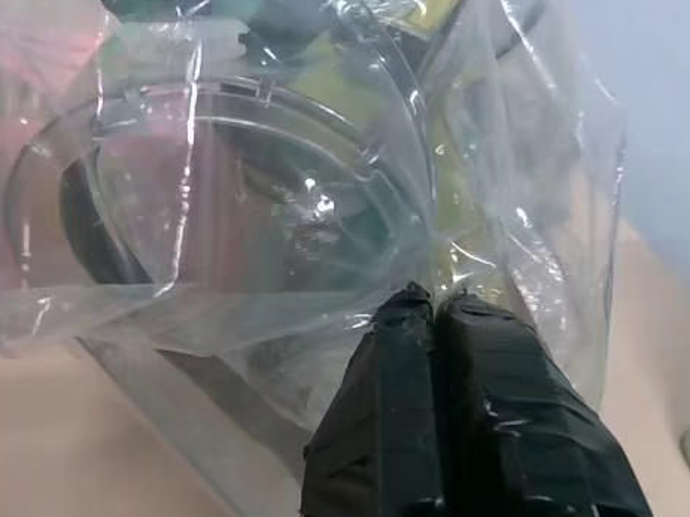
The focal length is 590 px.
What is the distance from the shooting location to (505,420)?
2.37 inches

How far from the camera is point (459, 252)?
0.119 m

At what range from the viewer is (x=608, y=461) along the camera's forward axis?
0.059 metres

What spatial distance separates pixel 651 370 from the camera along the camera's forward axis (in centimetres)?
35.5

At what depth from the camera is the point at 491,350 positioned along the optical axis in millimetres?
71

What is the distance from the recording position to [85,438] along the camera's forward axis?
0.156 meters

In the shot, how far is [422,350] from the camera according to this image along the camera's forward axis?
73 millimetres
